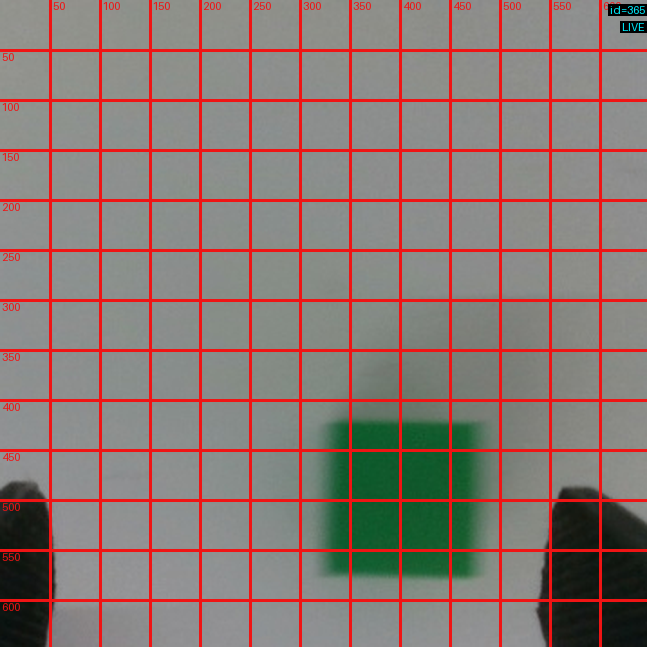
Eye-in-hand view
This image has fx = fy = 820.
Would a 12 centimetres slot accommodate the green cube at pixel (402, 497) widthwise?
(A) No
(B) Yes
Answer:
(B) Yes
